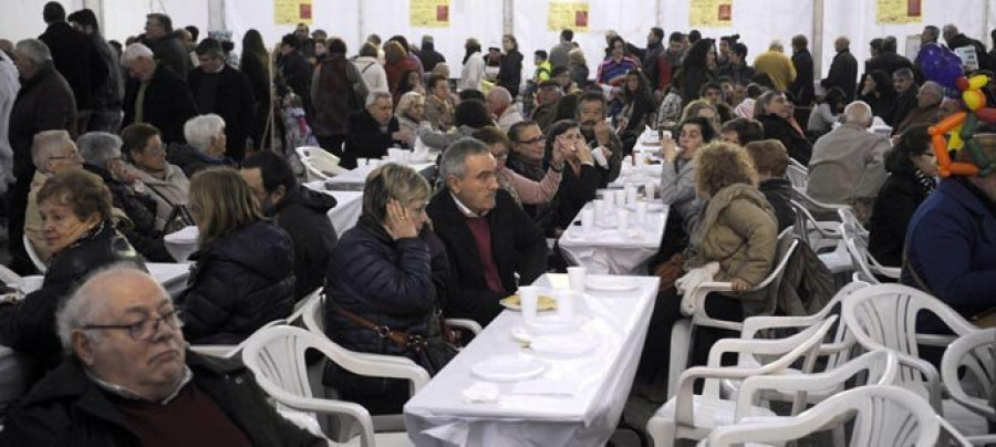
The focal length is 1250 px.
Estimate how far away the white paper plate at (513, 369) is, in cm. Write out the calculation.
Edge pixels: (471, 369), (547, 365)
Actual span ~ 21.7 cm
Span in the image = sqrt((547 - 471)**2 + (369 - 365)**2) = 76 px
Distance = focal length * actual span / span in the image = 1250 * 21.7 / 76 = 356.9 cm
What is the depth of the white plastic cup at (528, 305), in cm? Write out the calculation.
Edge pixels: (525, 286), (530, 324)
Actual span ~ 12.5 cm
Span in the image = sqrt((530 - 525)**2 + (324 - 286)**2) = 38 px
Distance = focal length * actual span / span in the image = 1250 * 12.5 / 38 = 411.2 cm
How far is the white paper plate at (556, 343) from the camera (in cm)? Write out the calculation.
Edge pixels: (512, 337), (599, 337)
Actual span ~ 26.8 cm
Span in the image = 599 - 512 = 87 px
Distance = focal length * actual span / span in the image = 1250 * 26.8 / 87 = 385.1 cm
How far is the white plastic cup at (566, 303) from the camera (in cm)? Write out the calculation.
Edge pixels: (566, 290), (567, 320)
Actual span ~ 10.1 cm
Span in the image = sqrt((567 - 566)**2 + (320 - 290)**2) = 30 px
Distance = focal length * actual span / span in the image = 1250 * 10.1 / 30 = 420.8 cm
